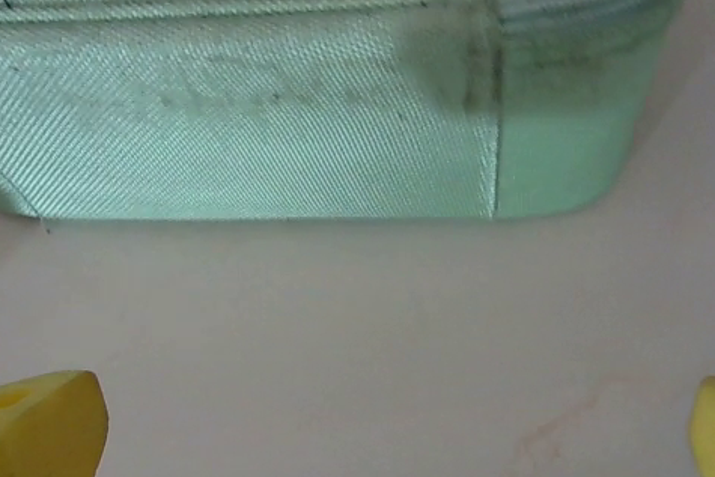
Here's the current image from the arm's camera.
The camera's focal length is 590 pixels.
the mint green zip case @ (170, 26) sideways correction - 5.3 centimetres to the left
forward gap from the jaw tips along the gripper's axis to the mint green zip case - 7.2 centimetres
Image up/down needed from the tool axis for the mint green zip case - up
